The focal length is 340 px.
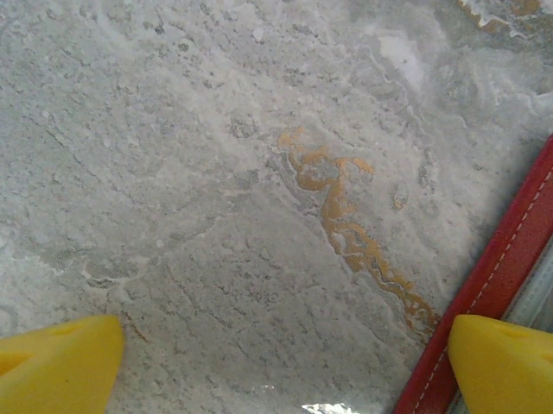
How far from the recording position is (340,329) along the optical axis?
97 millimetres

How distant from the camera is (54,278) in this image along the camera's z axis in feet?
0.32

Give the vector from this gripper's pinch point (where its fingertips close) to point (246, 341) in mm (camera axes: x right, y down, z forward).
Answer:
(-11, 4, 4)

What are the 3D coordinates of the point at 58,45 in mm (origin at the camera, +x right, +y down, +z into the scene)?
(-63, -46, 94)

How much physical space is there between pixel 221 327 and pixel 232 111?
61mm

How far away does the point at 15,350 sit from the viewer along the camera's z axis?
0.232 feet

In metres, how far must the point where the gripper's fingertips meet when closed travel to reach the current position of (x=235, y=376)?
0.02

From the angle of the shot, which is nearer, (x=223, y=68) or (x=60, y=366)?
(x=60, y=366)

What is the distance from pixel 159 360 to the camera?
0.10 metres

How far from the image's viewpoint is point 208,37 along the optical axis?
9.4 cm

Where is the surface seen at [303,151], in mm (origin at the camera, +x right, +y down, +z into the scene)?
(6, -16, 94)

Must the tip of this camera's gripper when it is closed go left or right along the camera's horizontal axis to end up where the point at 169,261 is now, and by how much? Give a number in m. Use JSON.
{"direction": "left", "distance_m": 0.033}

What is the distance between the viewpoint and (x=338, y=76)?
0.09m

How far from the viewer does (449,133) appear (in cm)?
9.4

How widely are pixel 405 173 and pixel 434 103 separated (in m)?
0.02

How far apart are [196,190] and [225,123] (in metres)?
0.02

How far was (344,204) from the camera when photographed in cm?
9.5

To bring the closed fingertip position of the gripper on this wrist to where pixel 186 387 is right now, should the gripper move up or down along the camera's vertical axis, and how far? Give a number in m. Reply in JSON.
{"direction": "down", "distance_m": 0.018}

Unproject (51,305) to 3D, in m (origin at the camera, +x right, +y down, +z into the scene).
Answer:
(-0.067, 0.029, 0.097)

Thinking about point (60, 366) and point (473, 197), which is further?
point (473, 197)

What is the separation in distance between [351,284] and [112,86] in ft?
0.29

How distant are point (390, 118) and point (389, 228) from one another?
31 millimetres

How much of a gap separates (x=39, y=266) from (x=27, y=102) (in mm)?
47

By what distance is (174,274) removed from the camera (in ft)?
0.32
